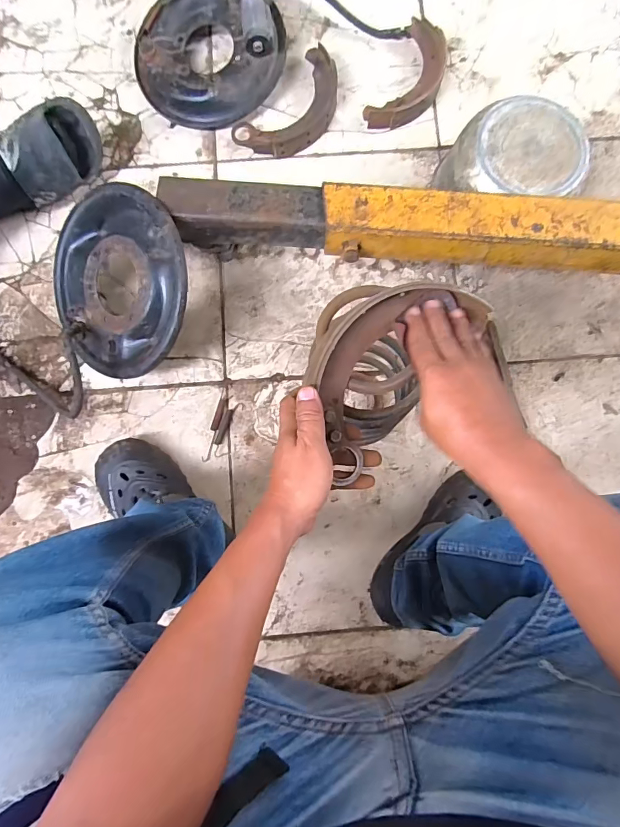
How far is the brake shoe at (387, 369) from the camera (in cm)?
41.1
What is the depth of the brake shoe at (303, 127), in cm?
77.8
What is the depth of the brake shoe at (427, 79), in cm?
78.4
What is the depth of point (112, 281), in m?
0.637
